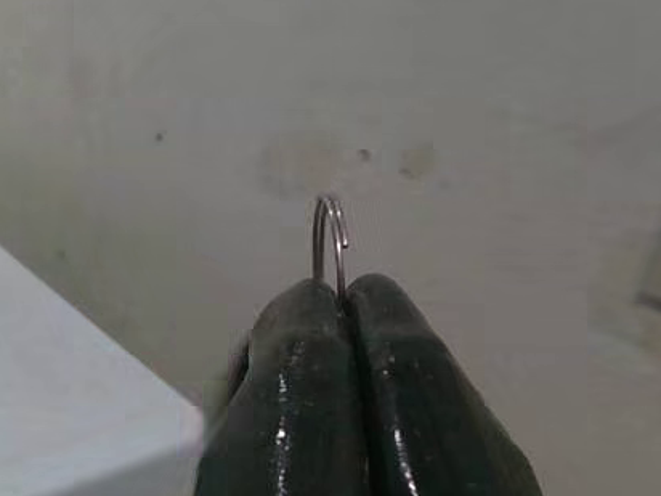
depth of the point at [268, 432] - 61 mm
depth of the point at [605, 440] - 330 mm
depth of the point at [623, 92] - 313 mm
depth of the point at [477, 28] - 362 mm
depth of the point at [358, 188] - 429 mm
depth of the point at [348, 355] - 74 mm
